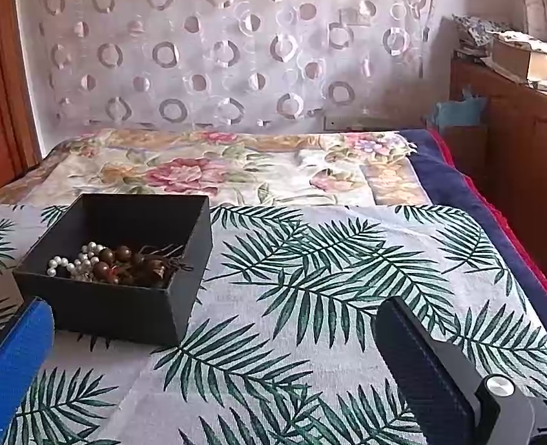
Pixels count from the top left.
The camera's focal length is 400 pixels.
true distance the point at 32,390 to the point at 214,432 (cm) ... 13
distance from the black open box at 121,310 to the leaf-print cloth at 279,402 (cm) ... 12
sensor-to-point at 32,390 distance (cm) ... 22
